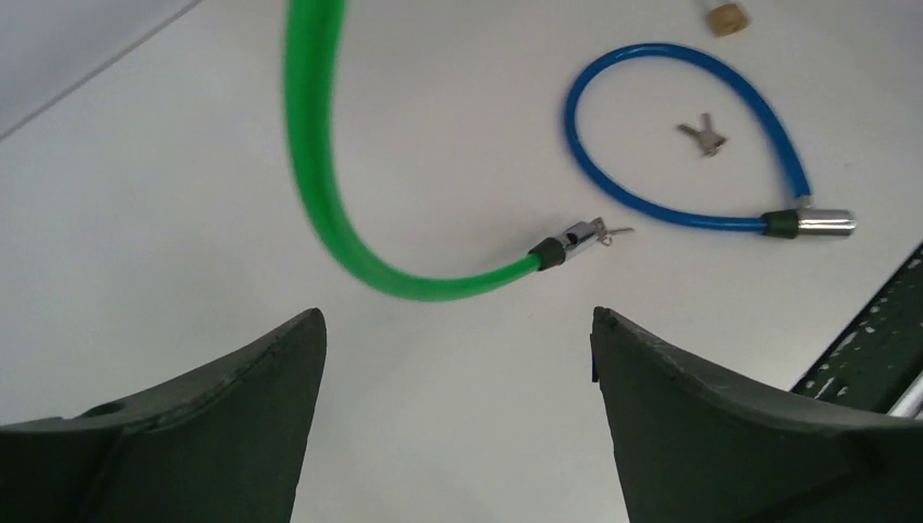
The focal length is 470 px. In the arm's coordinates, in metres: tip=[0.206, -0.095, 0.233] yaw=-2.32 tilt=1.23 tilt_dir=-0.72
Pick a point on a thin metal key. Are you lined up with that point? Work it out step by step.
Thin metal key: at (710, 141)
Where the gripper would land if lowered straight down: (490, 385)
Error right in the image ≈ 0.202 m
Error up in the image ≈ 0.207 m
Image right, in the arm's axes = (cos(yaw), sin(yaw)) = (cos(-2.32), sin(-2.32)) = (-0.681, -0.732)
Image up, in the arm's axes = (-sin(yaw), cos(yaw)) = (0.732, -0.681)
Move = error right · image right + error up · image up = 0.202 · (-0.681, -0.732) + 0.207 · (0.732, -0.681) = (0.014, -0.289) m
Target = tip + move = (0.206, -0.095) + (0.014, -0.289) = (0.220, -0.384) m
Distance to move = √(0.014² + (-0.289)²) = 0.289 m
Lined up (within 0.02 m)? 0.289 ≥ 0.02, so no
